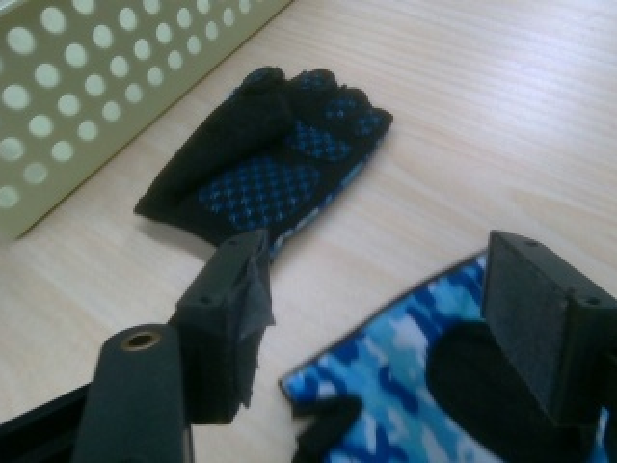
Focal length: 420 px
- Give the depth of the surface at (548, 442) relative to the camera.
1. 51 centimeters
2. 23 centimeters
3. 11 centimeters
4. 111 centimeters
- 3
- How far off is the surface at (484, 390) from whoever took this picture?
1. 58 centimeters
2. 28 centimeters
3. 13 centimeters
- 3
- need distance the surface at (365, 105) to the surface at (145, 259)
1. 13 centimeters
2. 27 centimeters
- 1
- How far from the surface at (484, 390) is the surface at (74, 193)?
1. 20 centimeters
2. 42 centimeters
- 1
- What's the depth to the surface at (475, 195)?
1. 19 centimeters
2. 9 centimeters
3. 4 centimeters
4. 2 centimeters
- 1
